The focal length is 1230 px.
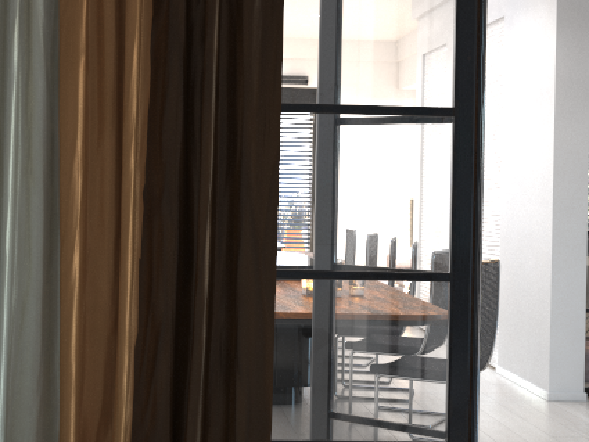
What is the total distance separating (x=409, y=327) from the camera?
3.85 meters

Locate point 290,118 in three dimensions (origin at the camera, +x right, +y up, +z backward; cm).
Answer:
(-1, 32, -379)

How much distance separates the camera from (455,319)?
3.86 meters

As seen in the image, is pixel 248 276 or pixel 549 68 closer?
pixel 248 276

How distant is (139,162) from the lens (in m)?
3.45

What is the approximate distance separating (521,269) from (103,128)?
5.87 m

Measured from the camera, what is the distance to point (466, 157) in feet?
12.6

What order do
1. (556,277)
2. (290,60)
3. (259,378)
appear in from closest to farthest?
(259,378) < (290,60) < (556,277)

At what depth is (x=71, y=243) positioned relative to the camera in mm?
3377

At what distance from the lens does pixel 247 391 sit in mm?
3378

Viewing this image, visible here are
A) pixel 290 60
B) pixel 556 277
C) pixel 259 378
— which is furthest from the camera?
pixel 556 277

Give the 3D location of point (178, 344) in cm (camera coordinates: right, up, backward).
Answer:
(-33, -35, -346)

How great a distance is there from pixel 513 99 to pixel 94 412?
20.5ft

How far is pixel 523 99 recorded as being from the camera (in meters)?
8.87

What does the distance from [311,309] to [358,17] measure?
3.01 feet

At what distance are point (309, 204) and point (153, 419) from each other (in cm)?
83

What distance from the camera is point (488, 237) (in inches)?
387

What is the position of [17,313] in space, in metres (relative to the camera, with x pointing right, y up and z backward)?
(-0.78, -0.26, -3.43)

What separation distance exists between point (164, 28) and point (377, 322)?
1.13 metres

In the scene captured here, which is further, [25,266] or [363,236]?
[363,236]

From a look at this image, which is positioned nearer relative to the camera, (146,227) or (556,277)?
(146,227)

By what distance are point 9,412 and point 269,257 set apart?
851 mm

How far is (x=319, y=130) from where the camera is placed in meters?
3.80
